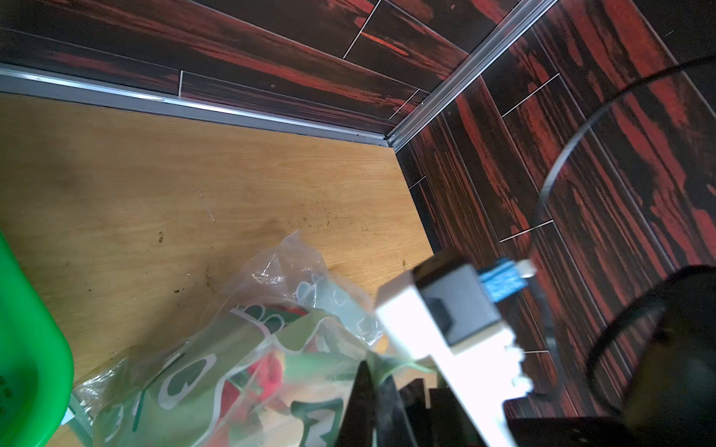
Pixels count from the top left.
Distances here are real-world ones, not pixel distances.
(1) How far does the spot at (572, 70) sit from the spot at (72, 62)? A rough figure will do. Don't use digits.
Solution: Seventy-five centimetres.
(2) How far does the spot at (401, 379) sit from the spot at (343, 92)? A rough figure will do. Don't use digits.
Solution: Fifty-two centimetres.
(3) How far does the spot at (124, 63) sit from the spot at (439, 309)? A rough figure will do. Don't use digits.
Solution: Forty-eight centimetres.
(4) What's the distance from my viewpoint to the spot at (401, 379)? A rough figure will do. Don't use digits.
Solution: Thirteen centimetres.
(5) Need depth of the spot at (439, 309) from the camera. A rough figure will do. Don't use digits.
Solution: Ten centimetres.
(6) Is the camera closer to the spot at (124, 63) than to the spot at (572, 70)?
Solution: Yes.
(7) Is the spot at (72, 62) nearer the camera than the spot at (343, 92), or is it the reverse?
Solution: The spot at (72, 62).
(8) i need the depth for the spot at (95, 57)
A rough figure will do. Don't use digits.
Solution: Thirty-four centimetres.
